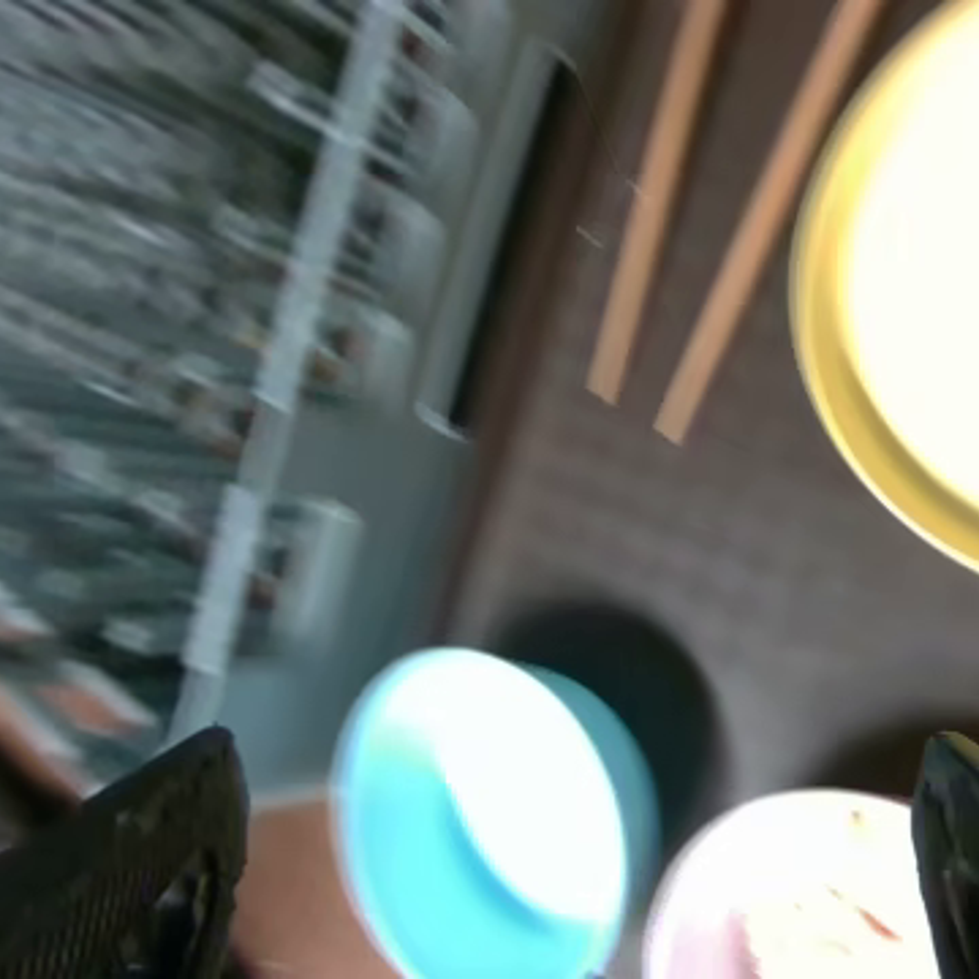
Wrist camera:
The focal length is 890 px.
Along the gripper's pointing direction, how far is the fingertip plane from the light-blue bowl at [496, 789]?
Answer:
0.191 m from the fingertips.
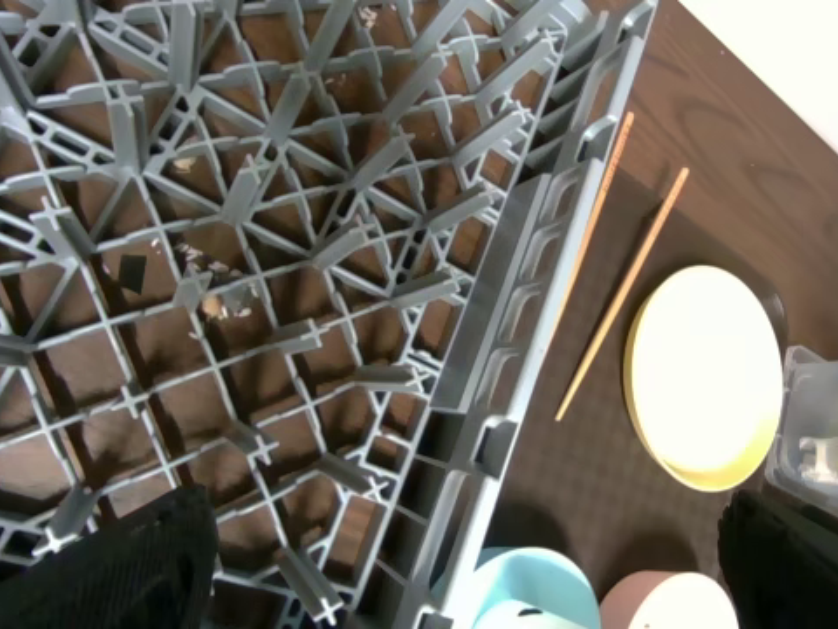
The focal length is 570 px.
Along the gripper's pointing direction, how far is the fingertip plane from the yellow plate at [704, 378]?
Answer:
0.346 m from the fingertips.
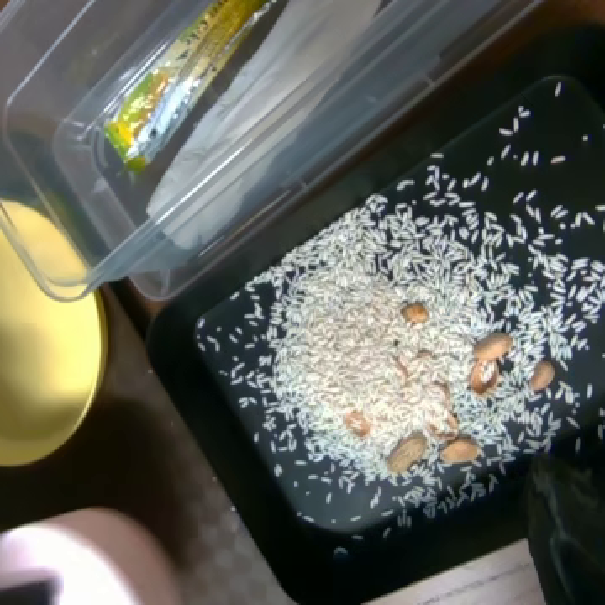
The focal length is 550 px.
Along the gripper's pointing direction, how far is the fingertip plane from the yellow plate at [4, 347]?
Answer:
0.272 m from the fingertips.
